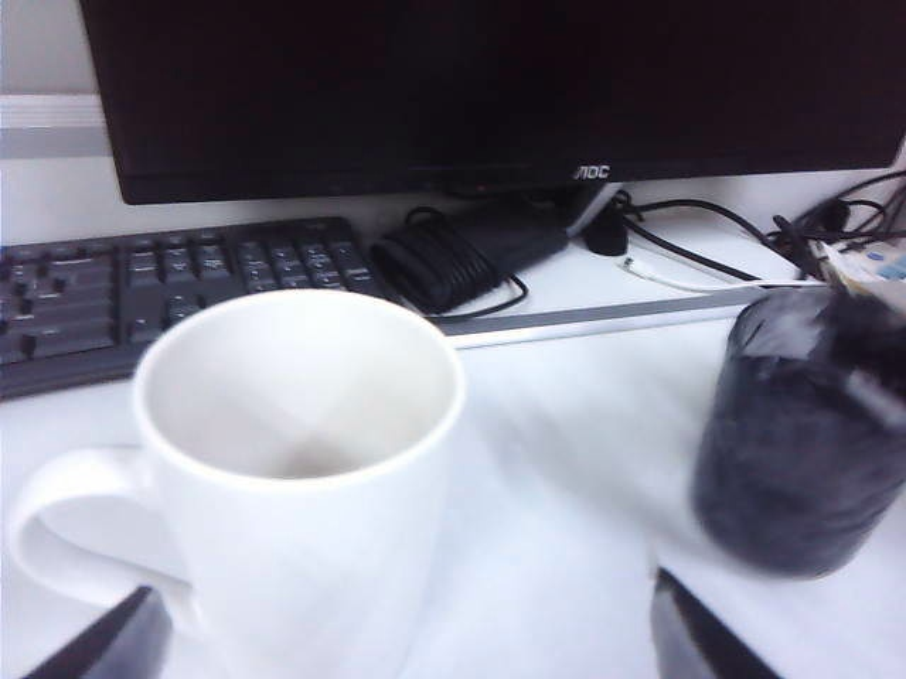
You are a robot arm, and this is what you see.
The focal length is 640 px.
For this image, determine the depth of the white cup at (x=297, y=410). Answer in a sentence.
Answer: Along the camera's viewing axis, the white cup is 20 centimeters out.
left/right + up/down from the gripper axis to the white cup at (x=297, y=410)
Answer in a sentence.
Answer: The in-plane displacement from the gripper axis to the white cup at (x=297, y=410) amounts to 4 centimeters to the left and 4 centimeters down.
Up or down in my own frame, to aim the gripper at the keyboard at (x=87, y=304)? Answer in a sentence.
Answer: In gripper coordinates, pointing straight at the keyboard at (x=87, y=304) requires the gripper to move down.
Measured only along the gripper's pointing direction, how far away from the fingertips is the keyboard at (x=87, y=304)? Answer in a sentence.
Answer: In the pointing direction, the distance still to close between the jaws and the keyboard is 25 centimeters.
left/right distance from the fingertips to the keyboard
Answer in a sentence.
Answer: Compared with the fingertips, the keyboard sits off to the side by 20 centimeters to the left.
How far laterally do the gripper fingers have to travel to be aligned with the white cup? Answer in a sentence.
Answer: The arm's lateral step to align the jaws with the white cup is 4 centimeters to the left.
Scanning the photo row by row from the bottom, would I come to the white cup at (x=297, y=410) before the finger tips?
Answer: No.
